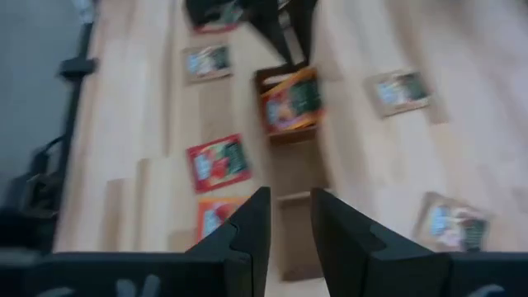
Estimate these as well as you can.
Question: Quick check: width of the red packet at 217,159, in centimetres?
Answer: Probably around 7.1 centimetres.

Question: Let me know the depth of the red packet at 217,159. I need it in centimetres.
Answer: Approximately 35.9 centimetres.

